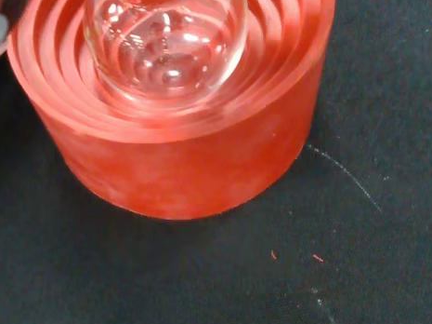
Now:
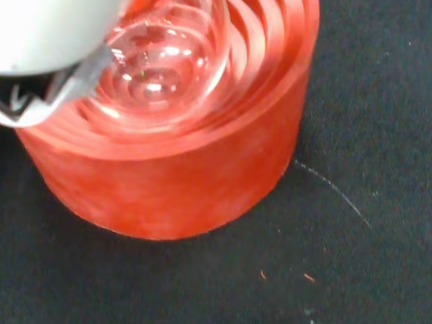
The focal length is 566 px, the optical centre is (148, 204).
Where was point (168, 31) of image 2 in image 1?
[187, 18]
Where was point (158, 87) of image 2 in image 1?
[176, 72]
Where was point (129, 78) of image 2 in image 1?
[149, 64]
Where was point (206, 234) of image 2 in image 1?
[219, 215]
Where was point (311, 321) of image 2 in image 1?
[318, 300]
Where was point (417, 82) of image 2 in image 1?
out of view
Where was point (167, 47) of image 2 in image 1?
[186, 33]
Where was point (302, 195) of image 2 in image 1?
[314, 179]
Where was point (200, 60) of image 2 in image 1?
[218, 46]
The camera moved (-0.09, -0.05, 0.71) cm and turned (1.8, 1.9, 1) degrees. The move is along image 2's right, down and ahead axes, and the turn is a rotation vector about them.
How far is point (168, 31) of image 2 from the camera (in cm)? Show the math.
In image 1: (187, 18)
Lens distortion: small
Without the rotation = (187, 18) rotated by (-1.8, -1.9, -1) degrees = (165, 37)
Shift in y = 37 - 31 = 6 px, too small to triangulate
Depth by eye ≈ 15.8 cm
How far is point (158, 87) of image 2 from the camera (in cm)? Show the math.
In image 1: (176, 72)
Lens distortion: small
Without the rotation = (176, 72) rotated by (-1.8, -1.9, -1) degrees = (155, 90)
Shift in x = 155 - 158 = -3 px, too small to triangulate
Depth by eye ≈ 16.2 cm
